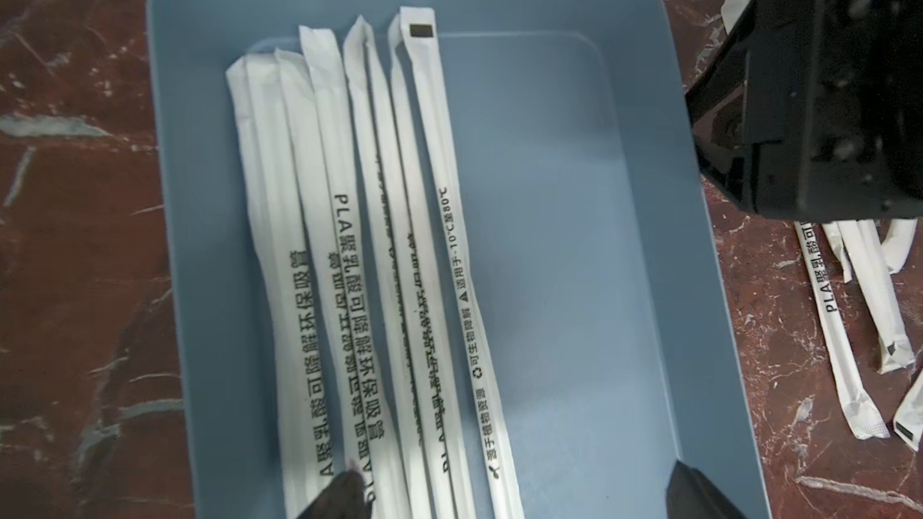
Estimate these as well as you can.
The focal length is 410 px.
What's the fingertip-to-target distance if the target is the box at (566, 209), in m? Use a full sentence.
The box at (566, 209) lies roughly 0.122 metres from the fingertips.
